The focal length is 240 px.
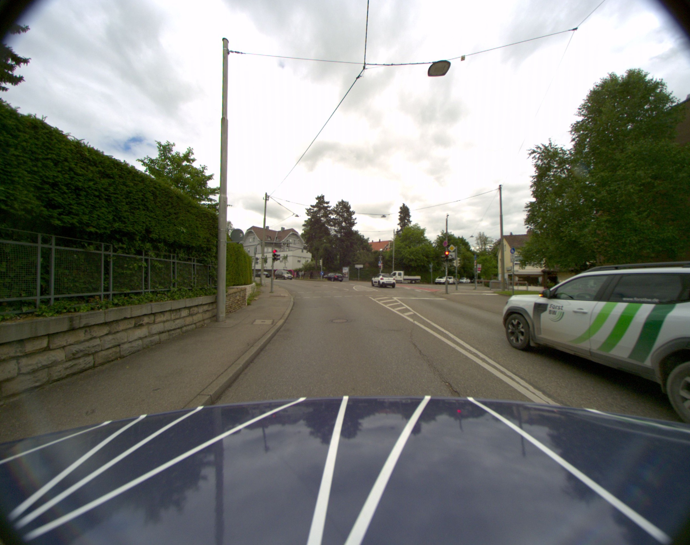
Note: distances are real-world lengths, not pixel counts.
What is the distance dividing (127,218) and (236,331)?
3562 mm

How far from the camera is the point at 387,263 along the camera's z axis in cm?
4691

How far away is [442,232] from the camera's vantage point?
53855 millimetres

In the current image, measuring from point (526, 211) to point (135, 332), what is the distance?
1756cm

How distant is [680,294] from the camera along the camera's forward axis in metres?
2.57

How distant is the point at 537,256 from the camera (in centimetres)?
1247

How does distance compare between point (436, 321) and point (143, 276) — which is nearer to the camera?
point (143, 276)

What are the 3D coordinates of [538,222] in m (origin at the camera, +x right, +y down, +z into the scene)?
(10.62, -2.92, 13.37)

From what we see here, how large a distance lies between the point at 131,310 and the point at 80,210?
1.84 metres

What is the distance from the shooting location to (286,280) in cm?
3741

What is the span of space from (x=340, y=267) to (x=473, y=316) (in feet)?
136

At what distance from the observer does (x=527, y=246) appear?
13.2 meters

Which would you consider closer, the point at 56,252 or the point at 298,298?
the point at 56,252

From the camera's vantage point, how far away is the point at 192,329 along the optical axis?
6052mm

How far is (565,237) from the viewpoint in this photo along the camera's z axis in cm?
1077

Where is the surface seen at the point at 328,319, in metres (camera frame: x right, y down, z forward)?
(-0.65, 1.62, 8.87)

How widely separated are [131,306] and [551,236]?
56.3 feet

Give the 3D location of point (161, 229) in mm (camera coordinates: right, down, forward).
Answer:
(-3766, -936, 4937)

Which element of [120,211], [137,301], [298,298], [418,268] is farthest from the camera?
[418,268]

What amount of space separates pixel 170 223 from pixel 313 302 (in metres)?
9.34

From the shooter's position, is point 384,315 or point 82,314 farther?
point 384,315

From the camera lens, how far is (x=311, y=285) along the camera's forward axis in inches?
1132

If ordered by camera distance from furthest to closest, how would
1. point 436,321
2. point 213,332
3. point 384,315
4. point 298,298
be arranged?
point 298,298 > point 384,315 > point 436,321 > point 213,332
